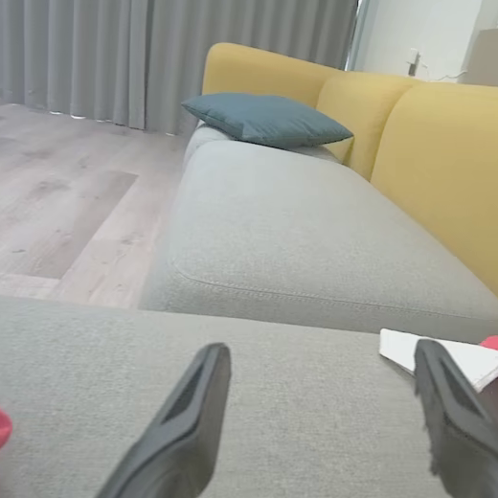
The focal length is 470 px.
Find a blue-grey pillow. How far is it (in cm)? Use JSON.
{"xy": [269, 121], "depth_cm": 159.1}
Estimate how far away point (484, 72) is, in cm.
161.4
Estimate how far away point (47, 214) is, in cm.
152.9
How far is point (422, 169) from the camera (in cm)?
123.3
